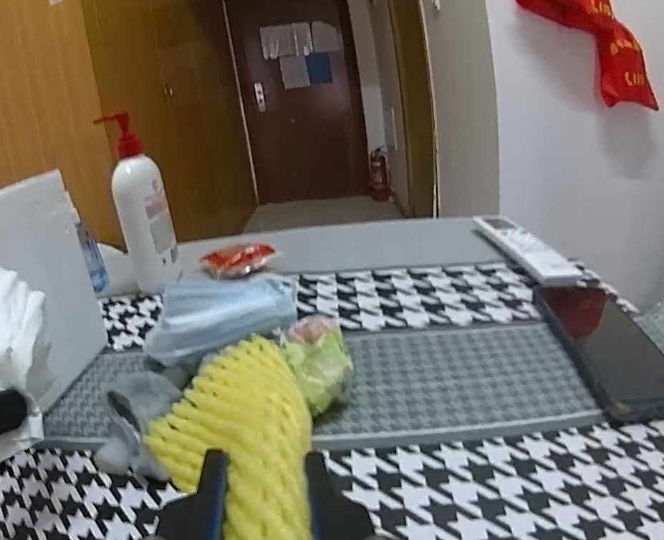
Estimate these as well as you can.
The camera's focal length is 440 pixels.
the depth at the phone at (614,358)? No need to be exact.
10 in

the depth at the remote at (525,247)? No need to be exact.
17 in

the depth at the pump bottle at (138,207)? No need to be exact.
16 in

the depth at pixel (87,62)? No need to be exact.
49 in

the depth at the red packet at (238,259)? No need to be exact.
18 in

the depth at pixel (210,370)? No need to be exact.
6 in

